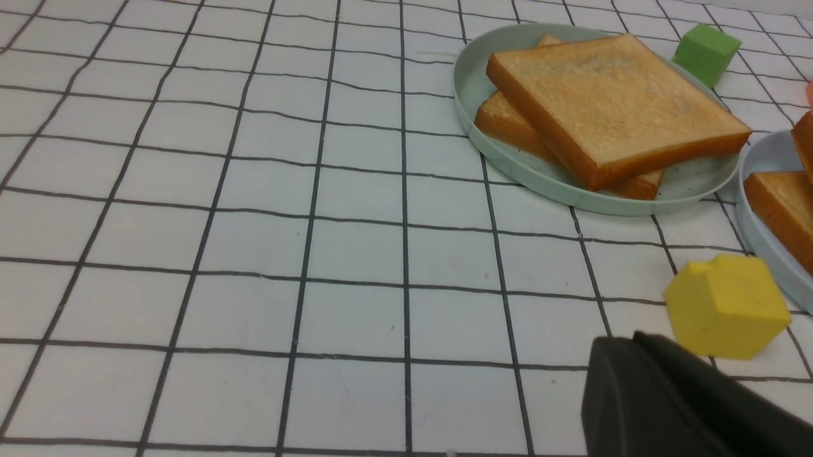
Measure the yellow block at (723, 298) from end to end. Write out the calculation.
True size ≈ 4.8 cm
Endpoints: (711, 260), (744, 360)
Apparent size = √((744 - 711)² + (360 - 260)²) = 105 px
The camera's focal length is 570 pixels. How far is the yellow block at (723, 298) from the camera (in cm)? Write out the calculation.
Depth = focal length × true size / apparent size = 570 × 4.8 / 105 = 26.1 cm
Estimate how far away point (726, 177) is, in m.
0.327
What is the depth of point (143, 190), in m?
0.285
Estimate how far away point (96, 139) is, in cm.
30.4
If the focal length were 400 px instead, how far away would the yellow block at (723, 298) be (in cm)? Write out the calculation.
Depth = focal length × true size / apparent size = 400 × 4.8 / 105 = 18.3 cm
